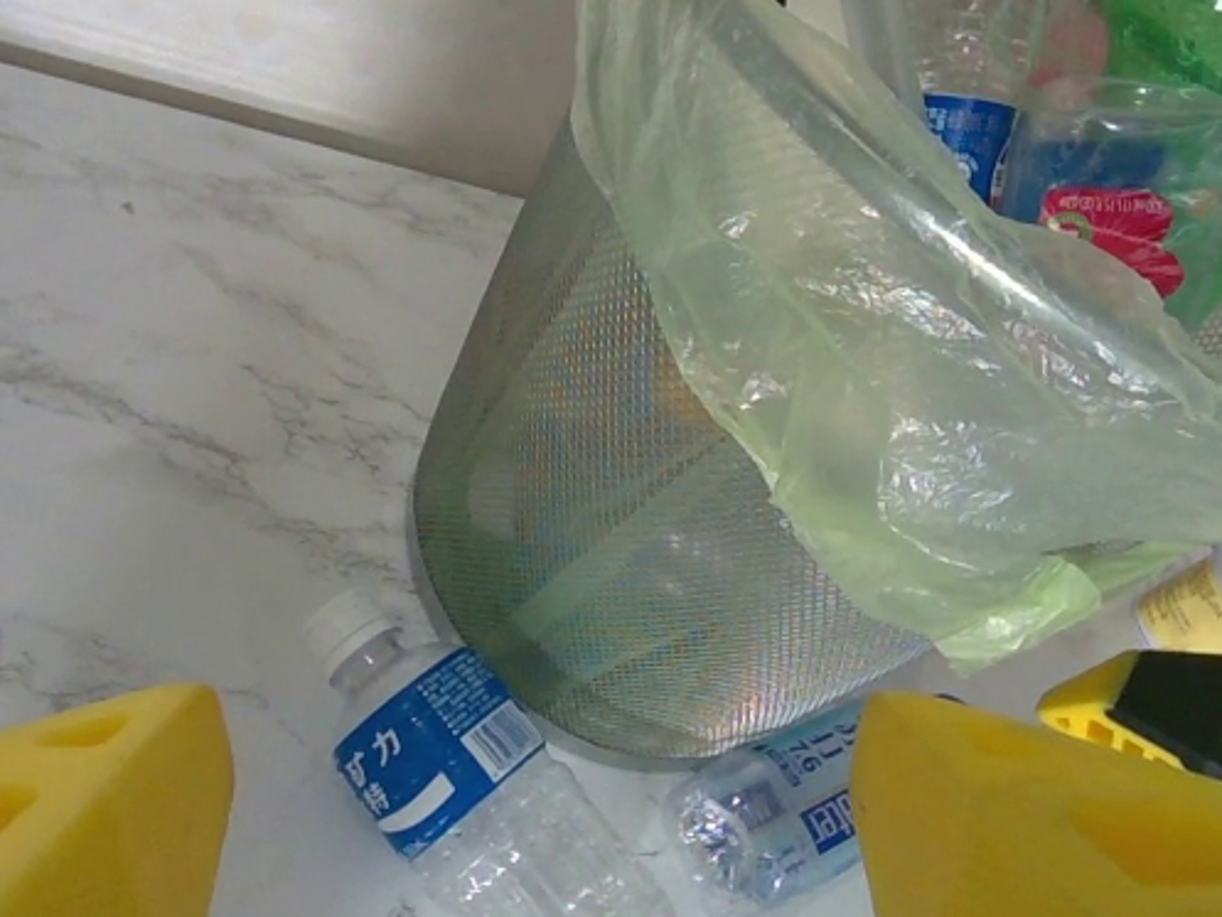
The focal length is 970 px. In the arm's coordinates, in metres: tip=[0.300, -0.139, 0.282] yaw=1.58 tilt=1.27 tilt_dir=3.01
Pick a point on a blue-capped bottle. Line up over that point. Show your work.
Blue-capped bottle: pixel (770, 824)
Spot straight below the gripper: below the image
Error right in the image: about 0.190 m
Error up in the image: about 0.089 m
Image right, in the arm's axes = (cos(yaw), sin(yaw)) = (cos(1.58), sin(1.58)) = (-0.009, 1.000)
Image up, in the arm's axes = (-sin(yaw), cos(yaw)) = (-1.000, -0.009)
Move = error right * image right + error up * image up = 0.190 * (-0.009, 1.000) + 0.089 * (-1.000, -0.009) = (-0.091, 0.189) m
Goal = tip + move = (0.300, -0.139) + (-0.091, 0.189) = (0.209, 0.050) m
Length of the move = sqrt((-0.091)^2 + 0.189^2) = 0.210 m
Lined up already (within 0.02 m)? 0.210 >= 0.02, so no
